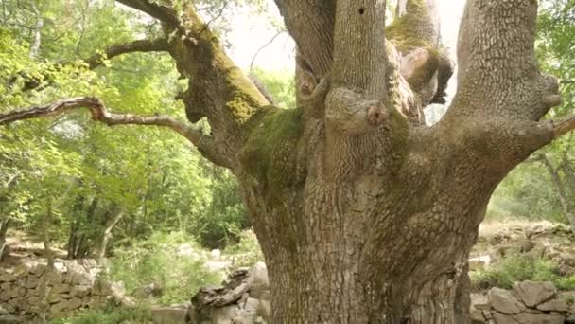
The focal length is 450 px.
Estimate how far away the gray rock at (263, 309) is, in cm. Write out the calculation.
Edge pixels: (267, 300), (267, 322)
Physical size ≈ 36.0 cm
Size in pixels = 322 − 300 = 22 px
Distance = focal length × physical size / size in pixels = 450 × 36.0 / 22 = 736.4 cm
